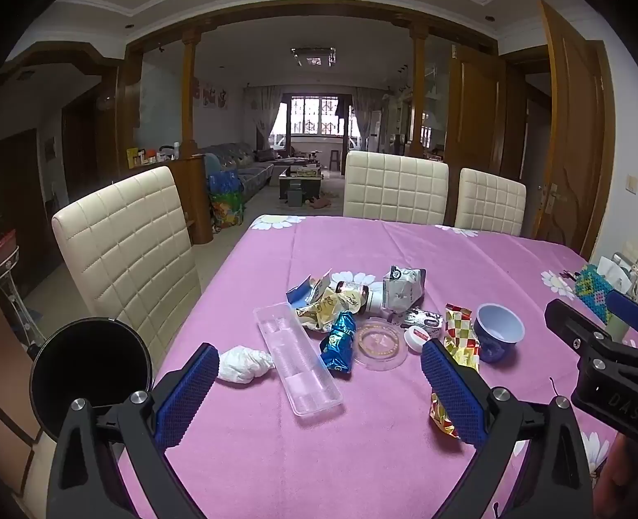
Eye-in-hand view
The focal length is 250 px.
Looking through the camera, the spot at column 268, row 66 is about 3585 mm away.
Of the spot at column 500, row 246 and the spot at column 242, row 301, the shallower in depth is the spot at column 242, row 301.
From the lens, the spot at column 428, row 71 is about 1787 mm away.
Measured from the camera, the spot at column 371, row 226 is 710 mm away.
Between the spot at column 262, row 162 and the spot at column 395, row 202, the object deeper in the scene is the spot at column 262, row 162.
Measured point to point, the spot at column 262, row 162 and the spot at column 268, row 66 are 2197 mm apart.
